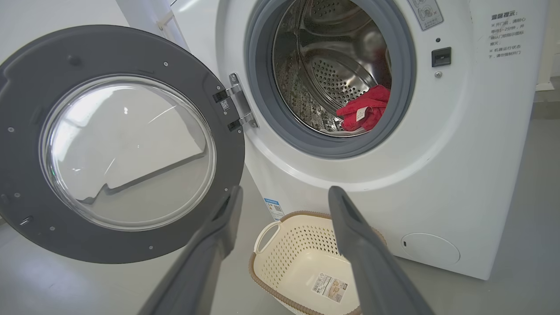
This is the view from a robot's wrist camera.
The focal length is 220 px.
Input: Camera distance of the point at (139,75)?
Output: Close to 0.375 m.
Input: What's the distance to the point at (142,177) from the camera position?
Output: Depth: 0.405 m.
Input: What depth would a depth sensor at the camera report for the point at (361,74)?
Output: 0.624 m from the camera.
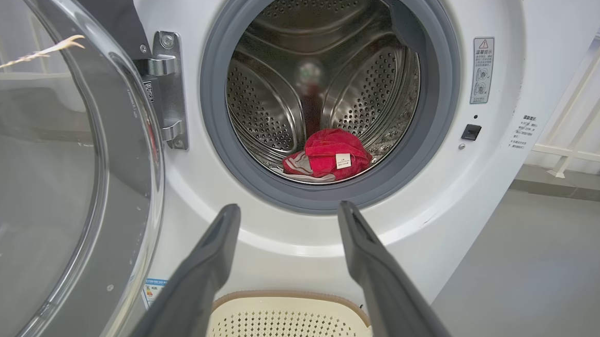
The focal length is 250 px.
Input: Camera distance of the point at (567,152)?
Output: Close to 1.109 m.
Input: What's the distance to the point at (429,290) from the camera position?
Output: Depth: 0.472 m.
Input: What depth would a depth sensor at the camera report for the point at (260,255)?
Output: 0.397 m from the camera.
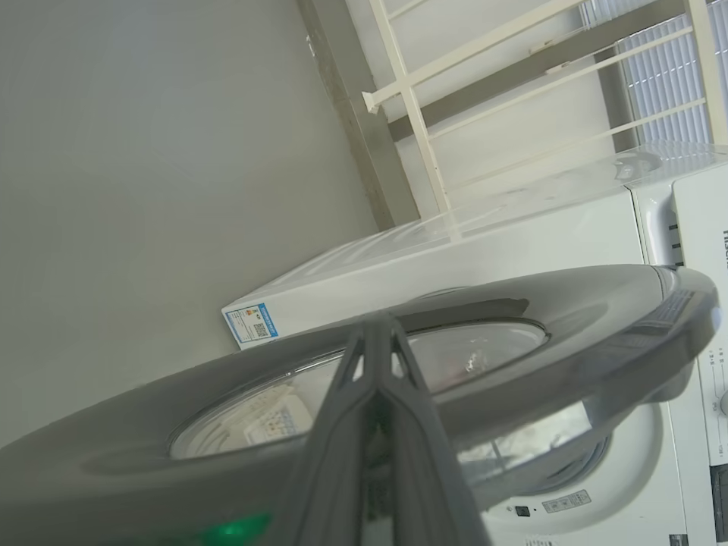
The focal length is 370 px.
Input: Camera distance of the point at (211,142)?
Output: Close to 0.748 m.
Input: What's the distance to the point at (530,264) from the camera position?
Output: Depth: 0.402 m.
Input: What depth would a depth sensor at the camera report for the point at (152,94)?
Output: 0.656 m from the camera.
